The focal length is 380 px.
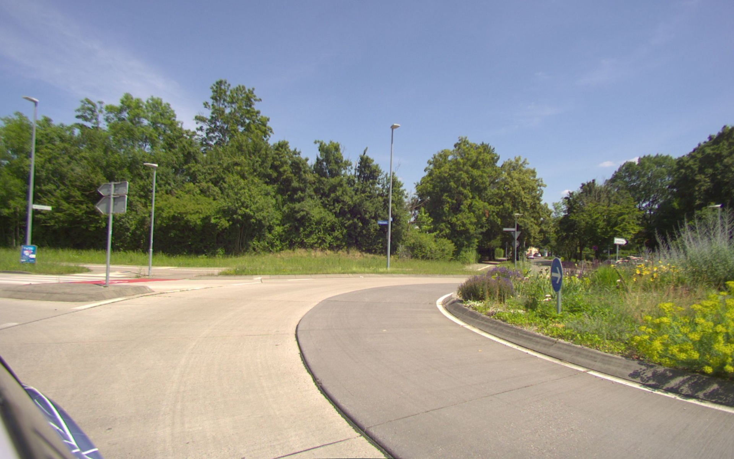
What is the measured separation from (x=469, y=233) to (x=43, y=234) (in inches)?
1658

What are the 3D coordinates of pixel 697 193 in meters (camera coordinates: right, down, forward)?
(38.98, -3.92, 44.30)

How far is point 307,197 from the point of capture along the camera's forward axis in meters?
31.8

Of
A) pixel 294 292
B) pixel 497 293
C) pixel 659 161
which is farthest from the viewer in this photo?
pixel 659 161

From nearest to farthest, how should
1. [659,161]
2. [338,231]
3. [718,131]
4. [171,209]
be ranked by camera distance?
[171,209] < [338,231] < [718,131] < [659,161]

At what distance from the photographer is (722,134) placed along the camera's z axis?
45.7 m

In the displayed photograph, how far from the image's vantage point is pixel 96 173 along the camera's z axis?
94.6 ft

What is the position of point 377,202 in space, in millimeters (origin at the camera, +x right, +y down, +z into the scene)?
(1370, -2161, 33048)

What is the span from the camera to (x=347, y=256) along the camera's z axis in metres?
31.6

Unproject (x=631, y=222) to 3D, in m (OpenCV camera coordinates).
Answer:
(33.61, -0.67, 47.42)

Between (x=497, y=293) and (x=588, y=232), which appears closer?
(x=497, y=293)

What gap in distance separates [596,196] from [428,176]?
2727 cm

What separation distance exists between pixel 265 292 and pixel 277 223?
18562mm

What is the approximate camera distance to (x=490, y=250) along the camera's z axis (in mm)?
66422

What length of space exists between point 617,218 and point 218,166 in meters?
48.0

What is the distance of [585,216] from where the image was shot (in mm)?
52609

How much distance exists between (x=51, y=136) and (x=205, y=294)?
31407 millimetres

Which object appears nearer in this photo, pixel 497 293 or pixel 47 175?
pixel 497 293

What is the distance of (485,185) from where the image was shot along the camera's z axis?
153 ft

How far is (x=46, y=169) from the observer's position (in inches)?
1167

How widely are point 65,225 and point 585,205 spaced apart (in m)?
59.4

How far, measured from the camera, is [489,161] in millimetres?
46109

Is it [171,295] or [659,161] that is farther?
[659,161]
